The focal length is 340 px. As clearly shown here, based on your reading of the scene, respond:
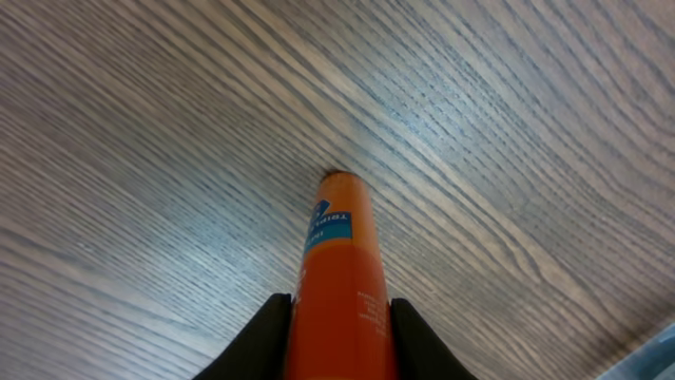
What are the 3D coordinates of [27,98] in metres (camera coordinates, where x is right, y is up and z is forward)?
(-0.140, 0.042, 0.153)

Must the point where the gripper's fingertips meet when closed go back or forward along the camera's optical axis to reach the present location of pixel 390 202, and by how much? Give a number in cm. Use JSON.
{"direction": "forward", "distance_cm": 8.2}

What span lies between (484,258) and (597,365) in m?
0.12

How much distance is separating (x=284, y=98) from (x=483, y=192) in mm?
111

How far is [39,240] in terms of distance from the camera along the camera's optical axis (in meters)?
0.17

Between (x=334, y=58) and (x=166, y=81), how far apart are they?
0.08 meters

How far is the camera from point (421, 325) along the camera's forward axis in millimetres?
75

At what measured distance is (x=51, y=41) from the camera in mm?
146

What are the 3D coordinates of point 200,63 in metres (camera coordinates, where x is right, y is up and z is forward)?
(-0.061, 0.056, 0.151)

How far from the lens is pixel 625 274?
0.20m

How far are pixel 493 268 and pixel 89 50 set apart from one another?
0.23 meters

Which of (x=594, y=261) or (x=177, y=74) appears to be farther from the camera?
(x=594, y=261)

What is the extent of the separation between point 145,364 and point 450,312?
185mm

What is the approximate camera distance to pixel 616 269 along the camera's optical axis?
0.20 m

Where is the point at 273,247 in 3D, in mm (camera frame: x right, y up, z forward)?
(-35, -30, 182)

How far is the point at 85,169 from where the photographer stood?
164 mm

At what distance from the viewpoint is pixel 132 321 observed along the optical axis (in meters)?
0.19

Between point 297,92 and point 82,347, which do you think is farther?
point 82,347

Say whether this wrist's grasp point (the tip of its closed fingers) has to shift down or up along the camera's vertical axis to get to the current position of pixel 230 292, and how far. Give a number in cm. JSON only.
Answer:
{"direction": "down", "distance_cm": 2.3}

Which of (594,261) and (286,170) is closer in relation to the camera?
(286,170)

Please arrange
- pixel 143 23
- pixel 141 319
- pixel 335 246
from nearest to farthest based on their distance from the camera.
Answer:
pixel 335 246, pixel 143 23, pixel 141 319

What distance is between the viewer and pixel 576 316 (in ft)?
0.68

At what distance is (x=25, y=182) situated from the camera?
0.17 metres

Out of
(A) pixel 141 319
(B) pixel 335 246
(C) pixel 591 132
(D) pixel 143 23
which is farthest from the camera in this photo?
(A) pixel 141 319

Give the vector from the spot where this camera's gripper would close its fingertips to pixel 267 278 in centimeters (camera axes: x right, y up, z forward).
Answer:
(-3.8, -1.4, 9.3)

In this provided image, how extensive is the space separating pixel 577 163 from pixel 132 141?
0.22 metres

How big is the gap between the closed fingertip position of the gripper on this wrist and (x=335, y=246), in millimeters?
18
